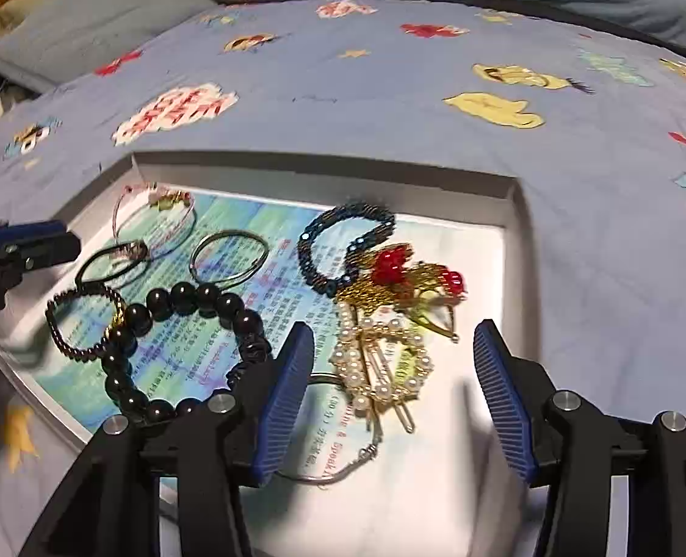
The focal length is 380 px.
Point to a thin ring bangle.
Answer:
(229, 255)

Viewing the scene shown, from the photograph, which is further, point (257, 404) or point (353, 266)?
point (353, 266)

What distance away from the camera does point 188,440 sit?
0.070 meters

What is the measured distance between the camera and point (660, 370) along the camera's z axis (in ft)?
0.406

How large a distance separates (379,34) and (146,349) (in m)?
0.620

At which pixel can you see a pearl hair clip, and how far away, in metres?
(383, 364), 0.152 metres

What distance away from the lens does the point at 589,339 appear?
0.142 m

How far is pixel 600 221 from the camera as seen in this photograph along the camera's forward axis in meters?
0.194

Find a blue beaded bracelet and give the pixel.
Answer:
[346,242]

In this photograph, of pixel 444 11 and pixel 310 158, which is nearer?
pixel 310 158

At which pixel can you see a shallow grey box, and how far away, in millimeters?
(517, 230), 166 millimeters

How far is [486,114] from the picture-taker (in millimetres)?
305

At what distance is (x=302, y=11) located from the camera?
2.429 ft

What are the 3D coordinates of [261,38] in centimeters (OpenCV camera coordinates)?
(-16.8, -44.2, 59.3)

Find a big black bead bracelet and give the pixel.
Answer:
(176, 346)

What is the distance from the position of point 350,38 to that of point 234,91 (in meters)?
0.266

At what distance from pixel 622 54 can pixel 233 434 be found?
2.796 ft

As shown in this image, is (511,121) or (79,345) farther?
(511,121)

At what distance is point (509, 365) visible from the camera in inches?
3.56

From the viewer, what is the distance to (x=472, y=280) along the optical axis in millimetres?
174

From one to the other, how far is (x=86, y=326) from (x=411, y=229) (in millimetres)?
199

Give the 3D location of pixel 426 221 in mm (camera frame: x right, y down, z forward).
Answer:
(47, -32, 206)
